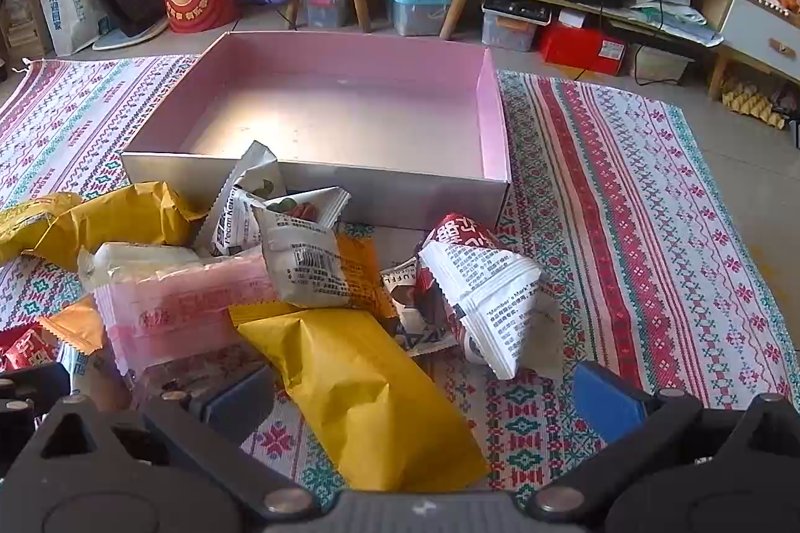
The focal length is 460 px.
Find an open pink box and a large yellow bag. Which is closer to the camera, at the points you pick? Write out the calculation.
Open pink box: pixel (492, 106), depth ≈ 33.4 cm
Large yellow bag: pixel (365, 396), depth ≈ 16.8 cm
Depths: 16.8 < 33.4
Answer: large yellow bag
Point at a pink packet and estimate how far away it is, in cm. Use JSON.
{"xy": [180, 310], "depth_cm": 17.4}
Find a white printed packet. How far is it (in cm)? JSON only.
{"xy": [488, 297], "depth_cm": 20.3}
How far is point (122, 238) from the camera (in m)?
0.222
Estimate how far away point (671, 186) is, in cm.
35.7
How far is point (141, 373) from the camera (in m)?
0.170
